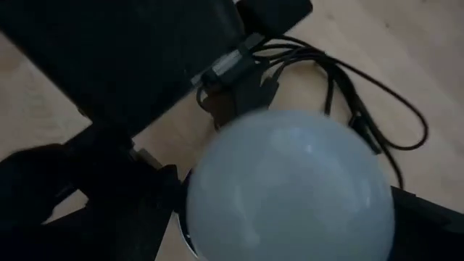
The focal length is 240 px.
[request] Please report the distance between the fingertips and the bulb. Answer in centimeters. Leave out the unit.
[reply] 4.6
